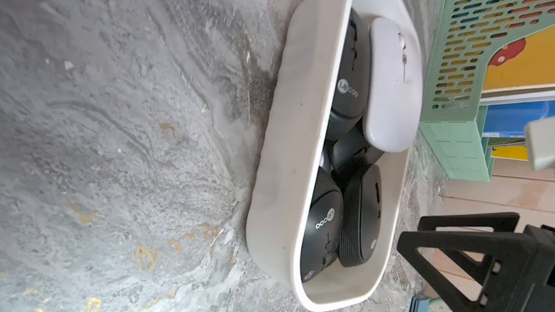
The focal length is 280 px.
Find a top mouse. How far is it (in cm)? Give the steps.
Position in the image: (351, 92)
Edge pixels: (343, 135), (365, 23)
Size in pixels = √((365 - 343)² + (135 - 23)²) = 114 px
Physical size ≈ 8.7 cm
Distance from the camera = focal length × physical size / size in pixels = 280 × 8.7 / 114 = 21.4 cm
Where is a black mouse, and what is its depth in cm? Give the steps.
Position in the image: (323, 226)
Edge pixels: (315, 275), (331, 178)
Size in pixels = √((331 - 315)² + (275 - 178)²) = 98 px
Physical size ≈ 7.9 cm
Distance from the camera = focal length × physical size / size in pixels = 280 × 7.9 / 98 = 22.6 cm
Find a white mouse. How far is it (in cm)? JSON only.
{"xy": [396, 81], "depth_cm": 24.4}
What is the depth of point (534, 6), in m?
0.412
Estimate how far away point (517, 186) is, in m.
0.662
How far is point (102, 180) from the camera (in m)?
0.149
